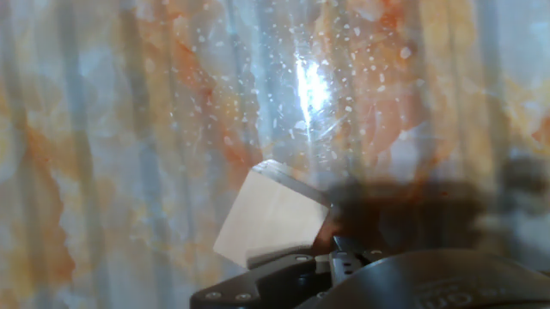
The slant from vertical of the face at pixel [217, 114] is 90°.
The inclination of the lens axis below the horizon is 84°.
